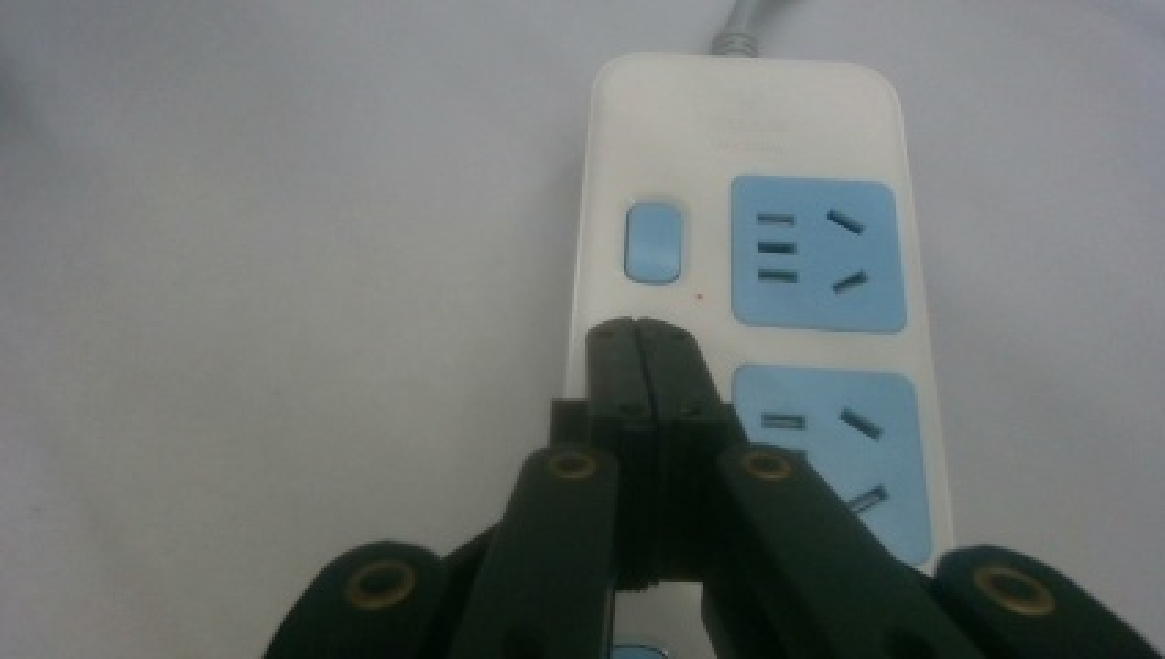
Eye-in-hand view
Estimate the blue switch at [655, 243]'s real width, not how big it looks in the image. Probably around 1.1 cm.
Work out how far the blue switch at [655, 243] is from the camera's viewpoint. Around 12.3 cm.
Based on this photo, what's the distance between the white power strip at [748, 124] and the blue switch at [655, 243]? Roughly 3.7 cm.
